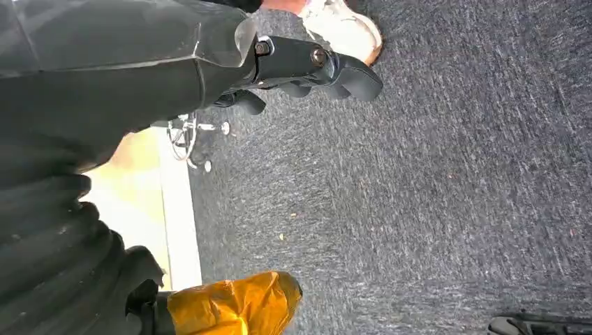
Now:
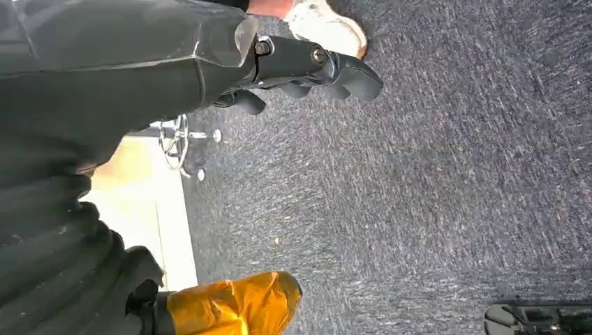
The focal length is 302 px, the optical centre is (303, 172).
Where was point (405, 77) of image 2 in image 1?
[419, 80]
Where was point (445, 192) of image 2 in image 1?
[455, 200]
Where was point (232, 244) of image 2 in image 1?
[237, 237]
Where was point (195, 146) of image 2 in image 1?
[203, 138]
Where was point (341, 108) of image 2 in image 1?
[352, 108]
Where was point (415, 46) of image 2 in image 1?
[432, 48]
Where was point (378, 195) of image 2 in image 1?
[386, 198]
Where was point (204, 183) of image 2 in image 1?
[211, 174]
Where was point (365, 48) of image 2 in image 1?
[380, 48]
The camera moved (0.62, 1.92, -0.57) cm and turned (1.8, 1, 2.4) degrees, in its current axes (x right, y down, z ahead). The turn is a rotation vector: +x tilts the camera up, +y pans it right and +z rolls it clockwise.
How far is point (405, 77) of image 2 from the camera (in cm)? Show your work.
In image 1: (419, 80)
Lens distortion: small
With the camera's turn undone = (419, 80) rotated by (-1.8, -1, -2.4) degrees = (408, 86)
Disparity in y = 86 − 77 = 9 px, too small to triangulate
Depth ≈ 57.7 cm
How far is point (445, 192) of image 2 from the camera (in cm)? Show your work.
In image 1: (455, 200)
Lens distortion: small
With the camera's turn undone = (455, 200) rotated by (-1.8, -1, -2.4) degrees = (450, 203)
Disparity in y = 203 − 192 = 11 px
Pixels from centre = 203 − 172 = 31 px
Depth = (focal length × move down − pixels from centre × move ahead) ÷ disparity = (302 × 1.92 − 31 × (-0.57)) ÷ 11 = (579.84 − (-17.67)) ÷ 11 = 597.51 ÷ 11 = 54.3 cm
